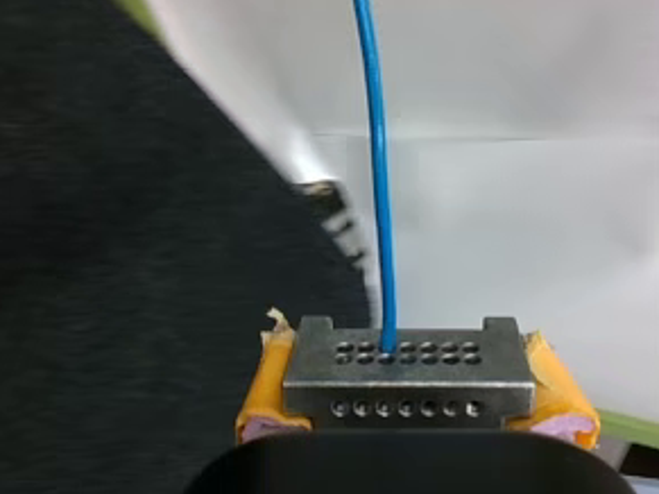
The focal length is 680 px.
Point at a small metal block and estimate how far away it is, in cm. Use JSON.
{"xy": [454, 381], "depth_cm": 10.9}
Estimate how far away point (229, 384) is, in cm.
46.2
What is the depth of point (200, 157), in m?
0.483
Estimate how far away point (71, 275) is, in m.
0.418
